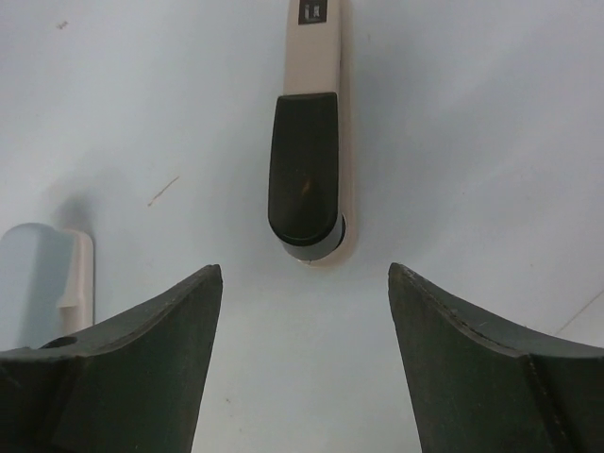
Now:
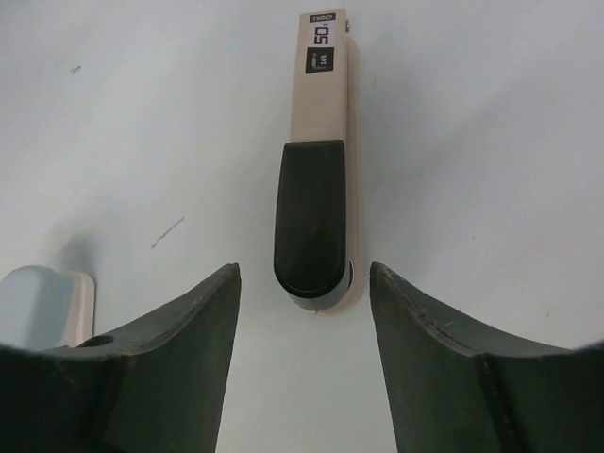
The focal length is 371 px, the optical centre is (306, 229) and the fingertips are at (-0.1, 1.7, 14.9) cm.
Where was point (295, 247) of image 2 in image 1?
[288, 198]
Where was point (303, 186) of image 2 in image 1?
[296, 138]
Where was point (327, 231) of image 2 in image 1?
[319, 183]
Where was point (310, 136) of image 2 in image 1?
[303, 89]
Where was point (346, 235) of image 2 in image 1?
[338, 186]
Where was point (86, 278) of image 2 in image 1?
[84, 237]
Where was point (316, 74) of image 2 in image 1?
[309, 26]
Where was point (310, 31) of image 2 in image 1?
out of view
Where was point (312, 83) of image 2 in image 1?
[305, 35]
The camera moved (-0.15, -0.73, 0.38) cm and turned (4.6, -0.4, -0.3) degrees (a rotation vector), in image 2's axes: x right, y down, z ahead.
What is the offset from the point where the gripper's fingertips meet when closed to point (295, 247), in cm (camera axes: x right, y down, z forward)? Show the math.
In image 1: (288, 198)
Lens distortion: small
Without the rotation = (288, 198) rotated by (-4.6, 0.4, 0.3) degrees = (291, 228)
Disparity in y = 228 − 247 = -19 px
Pixels from centre = 228 − 229 = -1 px
Depth = (focal length × move down − pixels from centre × move ahead) / disparity = (371 × (-0.73) − (-1) × 0.38) / (-19) = (-270.83 − (-0.38)) / (-19) = -270.45 / (-19) = 14.2 cm
Right of the camera = (x − centre x) × depth / focal length = (295 − 306) × 14.2 / 371 = -0.4 cm
Down from the camera = (y − centre y) × depth / focal length = (247 − 229) × 14.2 / 371 = 0.7 cm
From the fingertips = (right, down, depth) − fingertips = (-0.4, 0.7, 14.2) − (-0.1, 1.7, 14.9) = (-0.3, -1.0, -0.7) cm
Between the fingers? maybe
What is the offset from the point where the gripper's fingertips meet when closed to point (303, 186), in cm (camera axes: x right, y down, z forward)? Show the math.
In image 1: (296, 138)
Lens distortion: small
Without the rotation = (296, 138) rotated by (-4.6, 0.4, 0.3) degrees = (299, 169)
Disparity in y = 169 − 186 = -17 px
Pixels from centre = 169 − 229 = -60 px
Depth = (focal length × move down − pixels from centre × move ahead) / disparity = (371 × (-0.73) − (-60) × 0.38) / (-17) = (-270.83 − (-22.8)) / (-17) = -248.03 / (-17) = 14.6 cm
Right of the camera = (x − centre x) × depth / focal length = (303 − 306) × 14.6 / 371 = -0.1 cm
Down from the camera = (y − centre y) × depth / focal length = (186 − 229) × 14.6 / 371 = -1.7 cm
From the fingertips = (right, down, depth) − fingertips = (-0.1, -1.7, 14.6) − (-0.1, 1.7, 14.9) = (0.0, -3.4, -0.3) cm
Between the fingers? no
